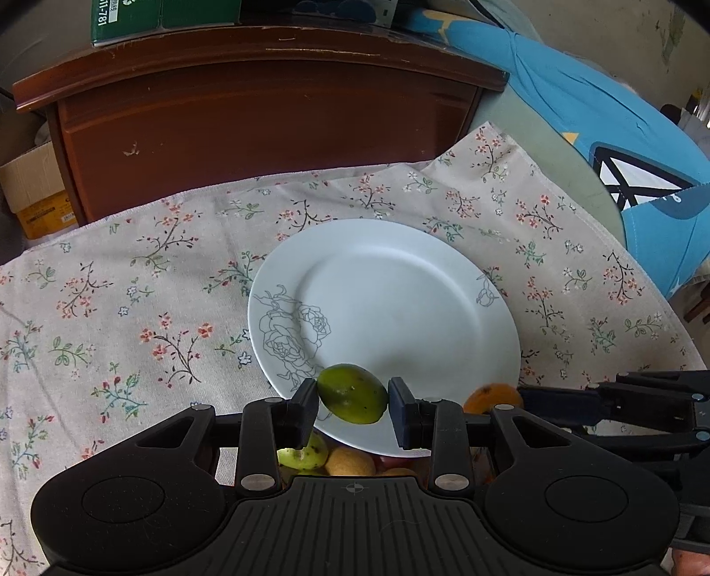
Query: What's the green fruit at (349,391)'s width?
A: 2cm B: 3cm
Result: B
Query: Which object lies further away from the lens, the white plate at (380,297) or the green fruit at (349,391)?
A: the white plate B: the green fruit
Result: A
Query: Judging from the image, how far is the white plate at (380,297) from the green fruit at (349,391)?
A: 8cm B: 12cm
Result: B
